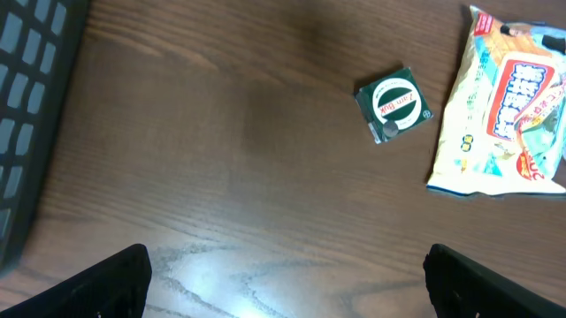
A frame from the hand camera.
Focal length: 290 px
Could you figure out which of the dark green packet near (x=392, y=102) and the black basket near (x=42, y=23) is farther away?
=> The dark green packet.
